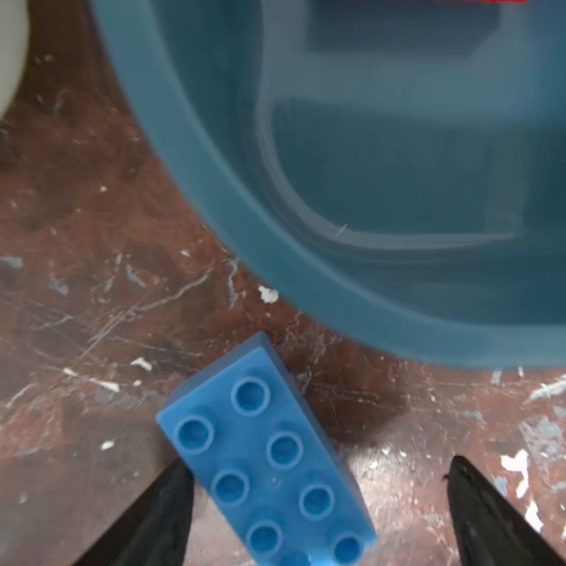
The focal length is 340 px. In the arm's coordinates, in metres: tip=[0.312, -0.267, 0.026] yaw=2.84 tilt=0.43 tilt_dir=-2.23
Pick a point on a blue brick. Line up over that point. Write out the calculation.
Blue brick: at (239, 423)
Where the gripper would land: (316, 481)
Gap right in the picture ~ -0.020 m
Gap up in the picture ~ 0.019 m
Picture right, in the arm's axes = (cos(yaw), sin(yaw)) = (cos(2.84), sin(2.84)) = (-0.955, 0.297)
Picture up, in the arm's axes = (-sin(yaw), cos(yaw)) = (-0.297, -0.955)
Move = gap right * picture right + gap up * picture up = -0.020 * (-0.955, 0.297) + 0.019 * (-0.297, -0.955) = (0.013, -0.024) m
Goal = tip + move = (0.312, -0.267) + (0.013, -0.024) = (0.325, -0.291) m
Length of the move = sqrt(0.013**2 + (-0.024)**2) = 0.027 m
Lined up before moving (within 0.02 m)? 0.027 >= 0.02, so no
